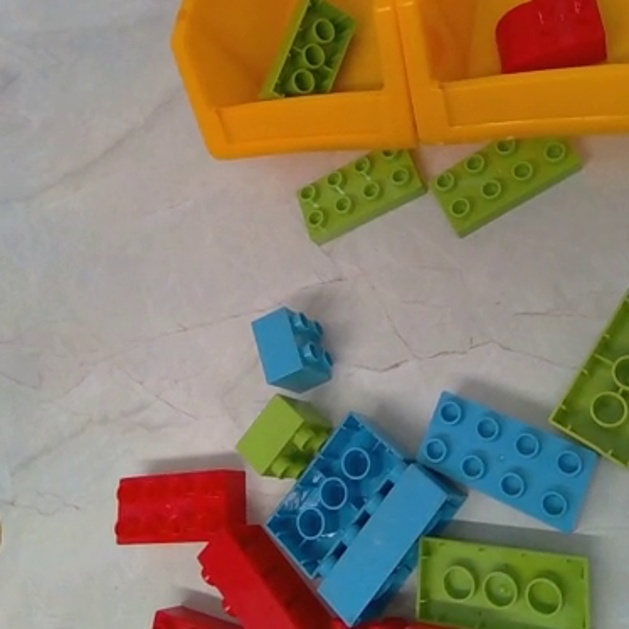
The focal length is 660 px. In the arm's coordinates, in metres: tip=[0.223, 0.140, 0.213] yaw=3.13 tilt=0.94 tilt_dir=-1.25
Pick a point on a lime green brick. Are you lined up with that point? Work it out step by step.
Lime green brick: pixel (508, 592)
Going straight down, the gripper lands at: (534, 525)
Error right in the image: about -0.011 m
Error up in the image: about -0.024 m
Image right, in the arm's axes = (cos(yaw), sin(yaw)) = (cos(3.13), sin(3.13)) = (-1.000, 0.012)
Image up, in the arm's axes = (-sin(yaw), cos(yaw)) = (-0.012, -1.000)
Move = error right * image right + error up * image up = -0.011 * (-1.000, 0.012) + (-0.024) * (-0.012, -1.000) = (0.011, 0.024) m
New position = tip + move = (0.223, 0.140) + (0.011, 0.024) = (0.234, 0.164) m
Distance to move = sqrt(0.011^2 + 0.024^2) = 0.026 m
Lined up (within 0.02 m)? 0.026 >= 0.02, so no
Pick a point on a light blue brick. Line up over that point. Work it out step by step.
Light blue brick: pixel (380, 555)
Going straight down, the gripper lands at: (534, 525)
Error right in the image: about -0.054 m
Error up in the image: about -0.011 m
Image right, in the arm's axes = (cos(yaw), sin(yaw)) = (cos(3.13), sin(3.13)) = (-1.000, 0.012)
Image up, in the arm's axes = (-sin(yaw), cos(yaw)) = (-0.012, -1.000)
Move = error right * image right + error up * image up = -0.054 * (-1.000, 0.012) + (-0.011) * (-0.012, -1.000) = (0.054, 0.010) m
New position = tip + move = (0.223, 0.140) + (0.054, 0.010) = (0.277, 0.150) m
Distance to move = sqrt(0.054^2 + 0.010^2) = 0.055 m
Lined up already (within 0.02 m)? 0.055 >= 0.02, so no
